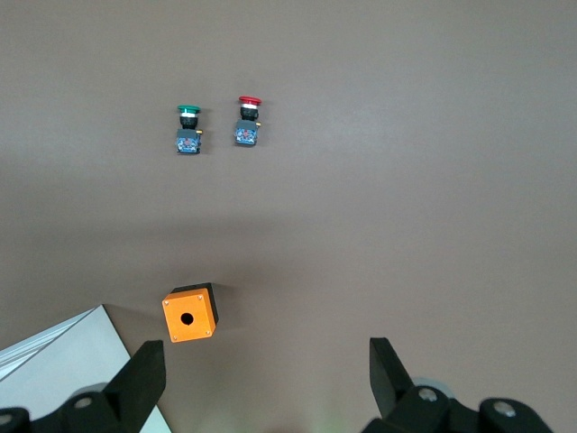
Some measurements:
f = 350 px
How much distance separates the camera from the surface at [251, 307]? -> 65.9 cm
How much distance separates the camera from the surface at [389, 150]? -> 61.6 cm
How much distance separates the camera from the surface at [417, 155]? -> 61.8 cm
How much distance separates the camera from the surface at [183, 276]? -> 65.0 cm
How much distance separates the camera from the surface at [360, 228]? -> 63.7 cm
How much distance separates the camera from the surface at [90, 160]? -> 61.6 cm
